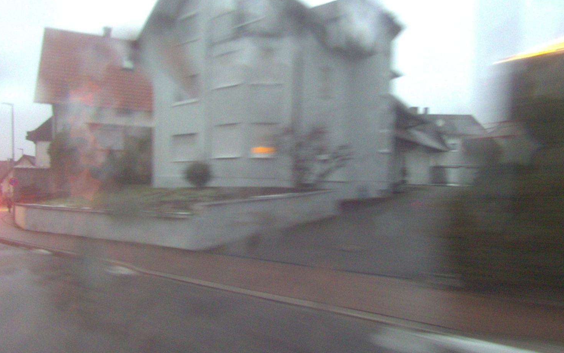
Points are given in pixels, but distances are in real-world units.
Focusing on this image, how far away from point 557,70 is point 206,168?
9.80 metres

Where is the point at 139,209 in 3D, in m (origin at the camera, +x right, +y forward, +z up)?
(-4.03, 10.48, -0.90)

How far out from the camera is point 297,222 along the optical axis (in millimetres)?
11709

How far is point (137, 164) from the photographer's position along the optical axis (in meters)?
18.8

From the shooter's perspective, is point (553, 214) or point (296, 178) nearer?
point (553, 214)

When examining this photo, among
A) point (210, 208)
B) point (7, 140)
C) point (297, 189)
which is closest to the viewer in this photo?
point (210, 208)

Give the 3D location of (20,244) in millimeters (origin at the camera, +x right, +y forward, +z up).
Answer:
(-8328, 11543, -2093)

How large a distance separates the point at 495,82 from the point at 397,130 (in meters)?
16.2

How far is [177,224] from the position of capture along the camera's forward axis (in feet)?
31.3

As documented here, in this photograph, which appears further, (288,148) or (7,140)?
(7,140)

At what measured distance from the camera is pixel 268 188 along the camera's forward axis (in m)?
11.9

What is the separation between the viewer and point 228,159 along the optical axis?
14.5 metres

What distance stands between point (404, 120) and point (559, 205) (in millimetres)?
19654

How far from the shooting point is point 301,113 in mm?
14560

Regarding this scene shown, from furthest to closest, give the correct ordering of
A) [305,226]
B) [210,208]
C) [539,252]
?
1. [305,226]
2. [210,208]
3. [539,252]

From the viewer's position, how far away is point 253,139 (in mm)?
14149

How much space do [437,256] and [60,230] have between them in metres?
13.0

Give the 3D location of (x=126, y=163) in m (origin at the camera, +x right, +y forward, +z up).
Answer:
(-7.92, 18.93, 0.67)

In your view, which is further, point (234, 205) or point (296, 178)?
point (296, 178)

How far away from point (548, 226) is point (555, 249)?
266mm

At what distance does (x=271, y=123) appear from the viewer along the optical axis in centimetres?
1423

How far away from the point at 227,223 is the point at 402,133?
1396cm

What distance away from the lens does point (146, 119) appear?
84.6 feet
